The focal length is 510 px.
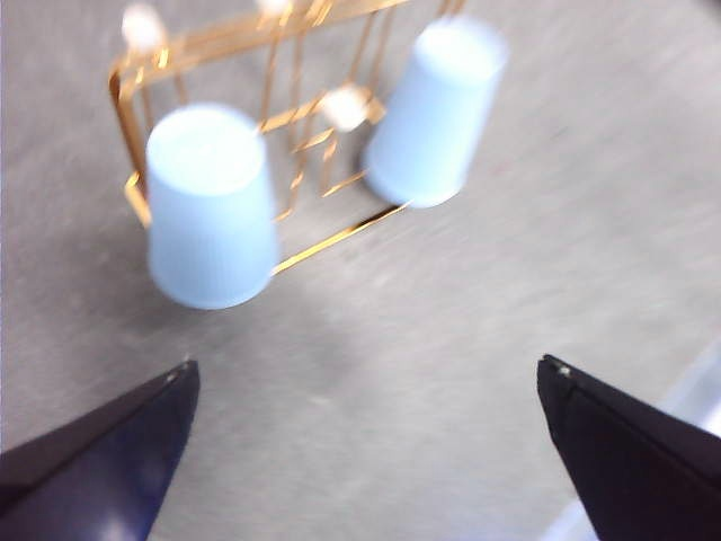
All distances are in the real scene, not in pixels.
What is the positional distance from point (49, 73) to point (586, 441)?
511 millimetres

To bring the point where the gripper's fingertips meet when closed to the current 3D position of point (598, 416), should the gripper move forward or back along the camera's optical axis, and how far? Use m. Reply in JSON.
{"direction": "back", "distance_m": 0.045}

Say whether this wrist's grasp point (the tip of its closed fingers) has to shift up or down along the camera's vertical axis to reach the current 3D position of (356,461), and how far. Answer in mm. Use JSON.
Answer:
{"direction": "down", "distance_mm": 106}

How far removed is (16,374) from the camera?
1.104 ft

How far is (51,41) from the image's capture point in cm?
45.6

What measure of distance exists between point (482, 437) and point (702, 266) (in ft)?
1.618

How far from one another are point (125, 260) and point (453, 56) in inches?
10.81

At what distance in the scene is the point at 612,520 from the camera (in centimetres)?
6.5

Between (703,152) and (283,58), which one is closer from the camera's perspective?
(283,58)

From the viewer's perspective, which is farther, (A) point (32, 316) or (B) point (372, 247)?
(B) point (372, 247)

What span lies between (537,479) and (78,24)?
0.550m

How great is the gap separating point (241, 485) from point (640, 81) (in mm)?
660

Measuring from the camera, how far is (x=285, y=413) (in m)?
0.361

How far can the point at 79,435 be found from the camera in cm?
7.5

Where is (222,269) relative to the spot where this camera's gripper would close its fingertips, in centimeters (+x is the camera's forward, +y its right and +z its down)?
(17.2, -8.7, -2.8)

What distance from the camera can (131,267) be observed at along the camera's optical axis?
38.3 centimetres

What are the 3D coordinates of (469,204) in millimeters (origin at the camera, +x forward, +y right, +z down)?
(474, 93, -62)

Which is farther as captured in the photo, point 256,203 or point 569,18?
point 569,18

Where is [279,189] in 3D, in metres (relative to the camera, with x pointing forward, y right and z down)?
(0.440, -0.076, -0.070)

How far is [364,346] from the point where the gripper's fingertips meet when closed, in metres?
0.263

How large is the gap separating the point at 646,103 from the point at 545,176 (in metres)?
0.188

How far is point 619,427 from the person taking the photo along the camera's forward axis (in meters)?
0.082

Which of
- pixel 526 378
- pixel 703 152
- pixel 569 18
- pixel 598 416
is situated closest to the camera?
pixel 598 416

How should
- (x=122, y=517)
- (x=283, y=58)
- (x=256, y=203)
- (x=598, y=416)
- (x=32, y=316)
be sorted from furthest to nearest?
(x=283, y=58) → (x=32, y=316) → (x=256, y=203) → (x=598, y=416) → (x=122, y=517)

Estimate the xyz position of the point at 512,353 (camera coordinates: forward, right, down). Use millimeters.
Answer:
(418, 117, 67)

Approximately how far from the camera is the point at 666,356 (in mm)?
447

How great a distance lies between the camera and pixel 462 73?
32.3cm
